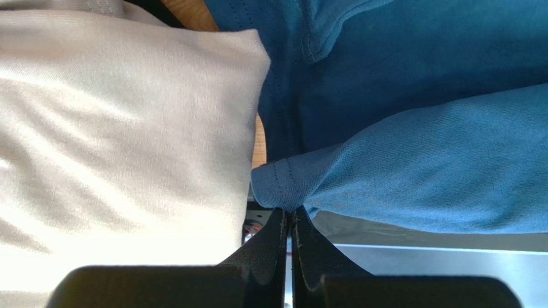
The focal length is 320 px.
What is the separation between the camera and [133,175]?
0.452ft

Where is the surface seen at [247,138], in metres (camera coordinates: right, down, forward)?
(-0.012, -0.007, 0.145)

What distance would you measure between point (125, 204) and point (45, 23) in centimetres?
7.4

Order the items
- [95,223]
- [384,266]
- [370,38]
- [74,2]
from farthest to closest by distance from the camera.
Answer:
1. [384,266]
2. [370,38]
3. [95,223]
4. [74,2]

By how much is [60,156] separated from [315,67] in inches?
5.09

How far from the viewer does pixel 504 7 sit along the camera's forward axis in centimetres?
14.9

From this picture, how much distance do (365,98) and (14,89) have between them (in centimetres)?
15.9

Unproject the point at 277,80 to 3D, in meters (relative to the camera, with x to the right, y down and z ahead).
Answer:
(0.003, -0.041, 0.181)

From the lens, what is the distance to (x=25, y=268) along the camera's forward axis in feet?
0.525

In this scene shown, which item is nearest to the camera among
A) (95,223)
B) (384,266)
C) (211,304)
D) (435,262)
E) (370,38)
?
(211,304)

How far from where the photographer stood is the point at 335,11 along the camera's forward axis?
0.153 m

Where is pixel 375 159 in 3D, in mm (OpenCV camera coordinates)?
(50, 3, 156)

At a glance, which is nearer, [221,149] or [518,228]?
[221,149]

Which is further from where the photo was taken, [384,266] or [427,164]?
[384,266]

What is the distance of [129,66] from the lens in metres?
0.115

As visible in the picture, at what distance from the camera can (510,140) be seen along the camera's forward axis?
0.166m

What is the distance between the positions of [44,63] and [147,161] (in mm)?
48

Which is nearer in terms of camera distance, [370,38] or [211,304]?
[211,304]

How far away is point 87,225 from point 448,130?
17.9 cm

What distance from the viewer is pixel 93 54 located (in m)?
0.111

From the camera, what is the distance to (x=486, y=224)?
0.183m

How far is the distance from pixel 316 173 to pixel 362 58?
74 mm

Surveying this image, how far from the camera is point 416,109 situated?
6.70 inches
